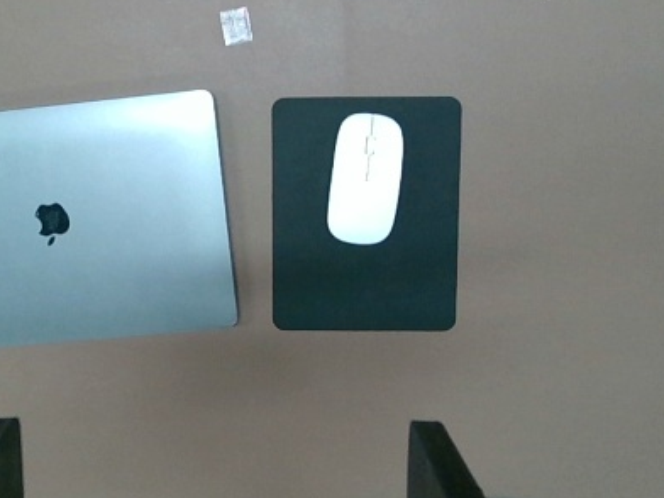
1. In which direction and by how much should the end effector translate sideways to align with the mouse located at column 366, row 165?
Estimate: 104 mm to the right.
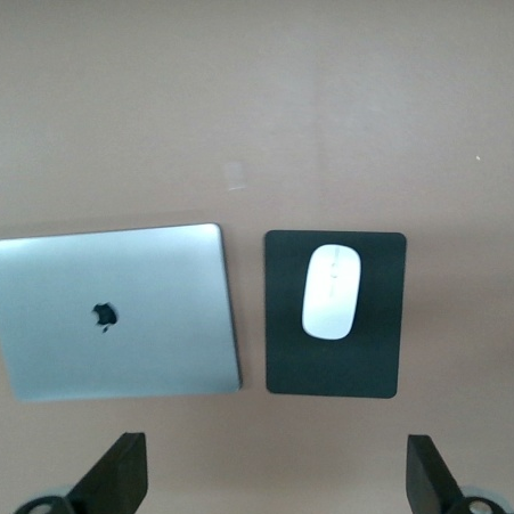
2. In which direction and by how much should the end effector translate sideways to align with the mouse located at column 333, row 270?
Estimate: 42 mm to the right.
